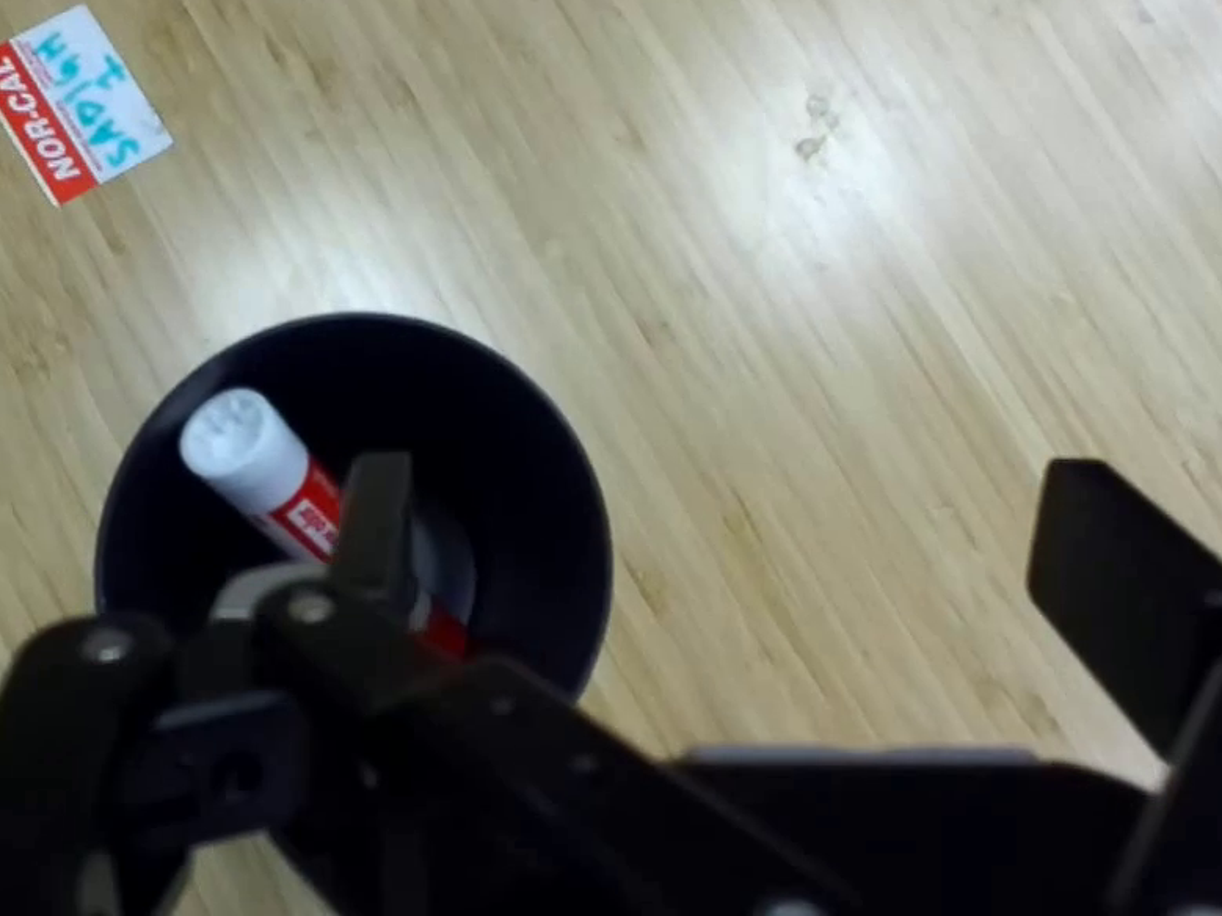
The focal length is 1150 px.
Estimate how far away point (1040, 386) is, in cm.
34.2
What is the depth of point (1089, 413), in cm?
34.2
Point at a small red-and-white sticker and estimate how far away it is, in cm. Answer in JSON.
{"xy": [65, 94], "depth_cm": 32.6}
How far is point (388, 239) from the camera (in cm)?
33.0
